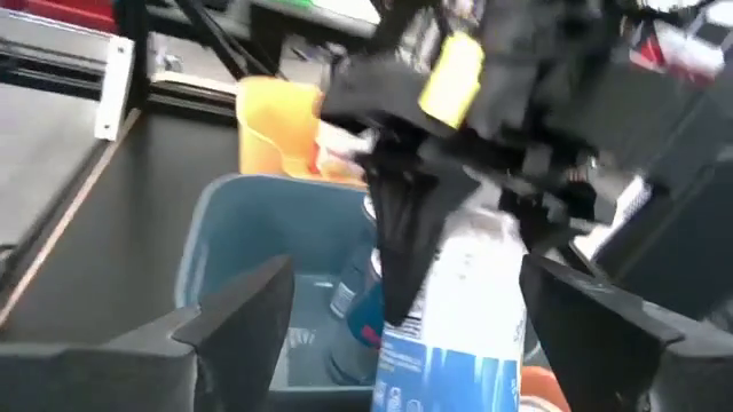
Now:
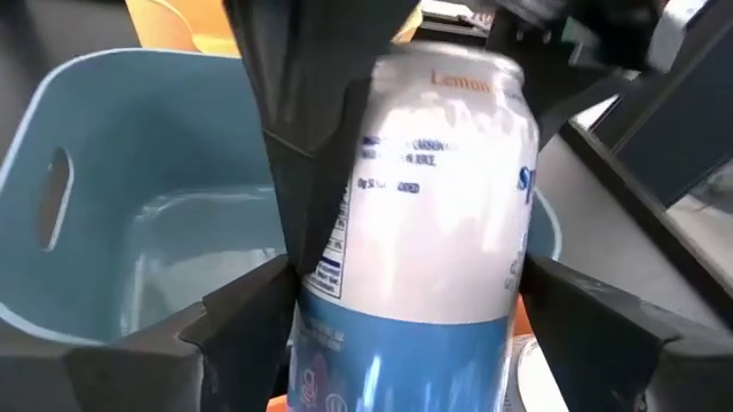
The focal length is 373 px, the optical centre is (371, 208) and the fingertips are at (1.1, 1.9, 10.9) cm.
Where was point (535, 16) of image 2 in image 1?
[524, 192]
